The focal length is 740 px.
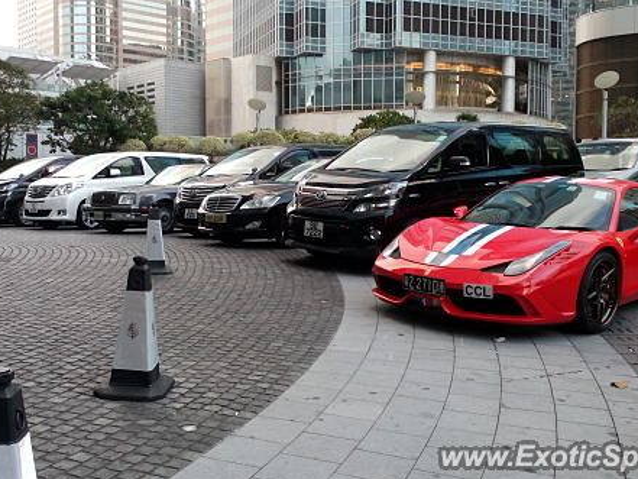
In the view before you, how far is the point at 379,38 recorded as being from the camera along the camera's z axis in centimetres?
7753

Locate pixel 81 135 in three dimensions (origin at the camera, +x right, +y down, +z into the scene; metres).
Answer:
(-17.98, -7.89, 56.50)

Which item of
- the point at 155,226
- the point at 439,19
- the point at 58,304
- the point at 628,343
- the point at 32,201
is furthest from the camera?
the point at 439,19

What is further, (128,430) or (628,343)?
(628,343)

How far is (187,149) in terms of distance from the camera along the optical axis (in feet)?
179

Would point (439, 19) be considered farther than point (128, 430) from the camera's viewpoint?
Yes

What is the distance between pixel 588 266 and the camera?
249 inches

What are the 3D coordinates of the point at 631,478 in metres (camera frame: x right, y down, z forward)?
(1.49, 1.14, 3.53)

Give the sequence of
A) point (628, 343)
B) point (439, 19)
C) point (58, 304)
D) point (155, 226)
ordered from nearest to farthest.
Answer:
point (628, 343) < point (58, 304) < point (155, 226) < point (439, 19)

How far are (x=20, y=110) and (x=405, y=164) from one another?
38279 millimetres

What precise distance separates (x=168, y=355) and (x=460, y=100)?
252 feet

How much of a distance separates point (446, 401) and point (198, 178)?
401 inches

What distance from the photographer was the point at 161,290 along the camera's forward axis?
830 cm

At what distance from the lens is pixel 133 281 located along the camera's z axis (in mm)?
4605

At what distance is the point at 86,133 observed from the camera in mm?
56337

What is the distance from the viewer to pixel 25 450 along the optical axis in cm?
235

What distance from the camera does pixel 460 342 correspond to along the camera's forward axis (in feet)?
20.1

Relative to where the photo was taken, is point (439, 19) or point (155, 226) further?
point (439, 19)

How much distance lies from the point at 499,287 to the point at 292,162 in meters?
8.32

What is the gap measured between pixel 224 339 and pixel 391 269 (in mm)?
1675

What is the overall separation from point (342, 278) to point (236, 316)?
100 inches

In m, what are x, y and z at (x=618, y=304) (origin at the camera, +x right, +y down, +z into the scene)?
(2.71, 0.59, 6.72)

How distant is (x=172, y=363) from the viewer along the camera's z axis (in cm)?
538
